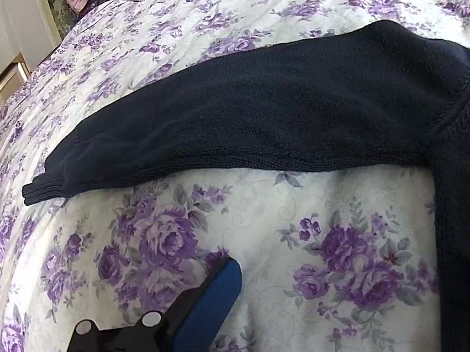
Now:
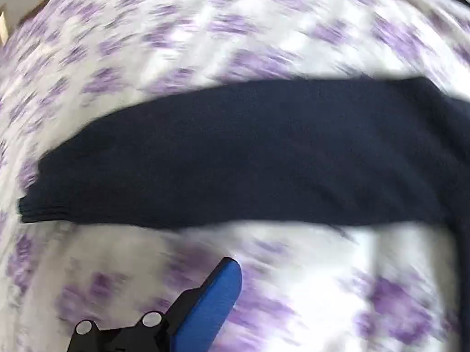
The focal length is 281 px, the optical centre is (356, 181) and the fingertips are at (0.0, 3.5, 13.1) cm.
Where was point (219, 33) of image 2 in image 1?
[202, 30]
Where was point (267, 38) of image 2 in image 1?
[243, 25]
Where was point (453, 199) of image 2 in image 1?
[433, 137]
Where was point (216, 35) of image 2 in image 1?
[199, 33]
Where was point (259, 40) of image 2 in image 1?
[235, 28]
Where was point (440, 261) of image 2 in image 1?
[414, 204]
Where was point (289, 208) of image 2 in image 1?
[247, 157]
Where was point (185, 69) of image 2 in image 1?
[170, 64]
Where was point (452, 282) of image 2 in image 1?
[431, 230]
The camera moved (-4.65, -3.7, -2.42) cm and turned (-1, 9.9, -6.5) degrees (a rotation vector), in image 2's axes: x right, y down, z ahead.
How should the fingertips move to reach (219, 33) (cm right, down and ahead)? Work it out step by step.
Match in image 1: (202, 30)
Lens distortion: too large to triangulate
Depth: about 22.5 cm
Right of the camera: about -13.6 cm
Down from the camera: about -14.7 cm
Offset = (right, down, depth) - fingertips = (-13.6, -14.7, 22.5) - (0.0, 3.5, 13.1) = (-13.6, -18.2, 9.4) cm
Is that point where the fingertips would close? no
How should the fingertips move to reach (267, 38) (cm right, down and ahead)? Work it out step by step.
Match in image 1: (243, 25)
Lens distortion: too large to triangulate
Depth: about 22.9 cm
Right of the camera: about -8.3 cm
Down from the camera: about -13.4 cm
Offset = (right, down, depth) - fingertips = (-8.3, -13.4, 22.9) - (0.0, 3.5, 13.1) = (-8.3, -16.9, 9.8) cm
Is that point where the fingertips would close? no
